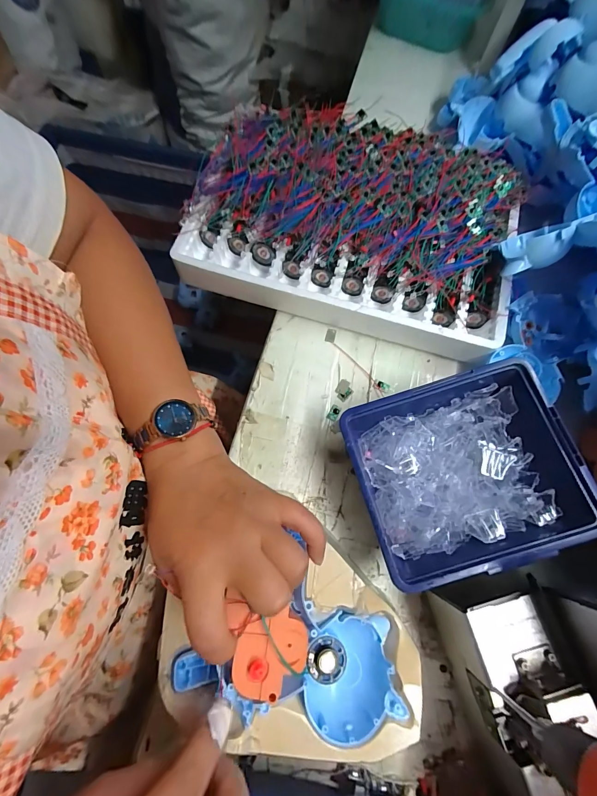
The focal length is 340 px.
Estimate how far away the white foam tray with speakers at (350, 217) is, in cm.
37.4
